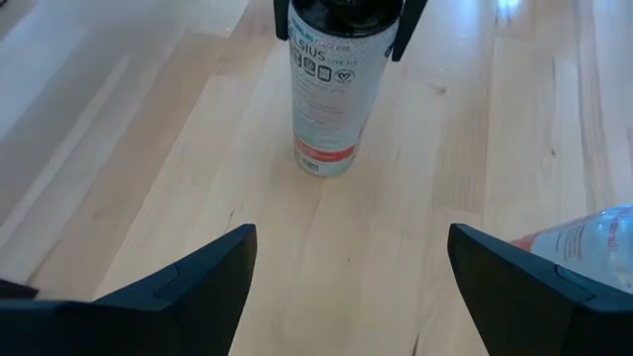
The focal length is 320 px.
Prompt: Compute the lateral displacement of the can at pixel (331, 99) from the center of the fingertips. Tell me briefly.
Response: That's 0.3 cm to the left.

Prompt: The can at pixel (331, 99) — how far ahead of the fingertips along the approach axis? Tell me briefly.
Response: The can at pixel (331, 99): 9.2 cm.

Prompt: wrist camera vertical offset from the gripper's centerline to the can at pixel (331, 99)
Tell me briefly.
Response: A correction of 3.7 cm up.

